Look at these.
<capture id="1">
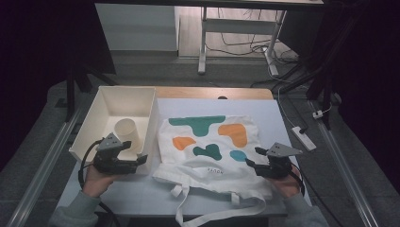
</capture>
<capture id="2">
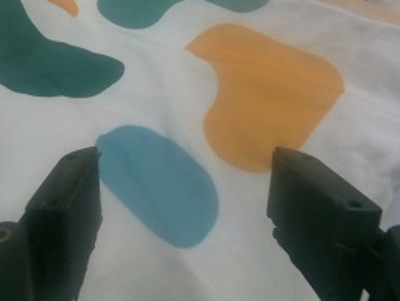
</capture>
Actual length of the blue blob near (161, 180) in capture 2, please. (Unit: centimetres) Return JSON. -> {"result_cm": 7.0}
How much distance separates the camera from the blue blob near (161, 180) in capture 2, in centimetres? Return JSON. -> {"result_cm": 16.5}
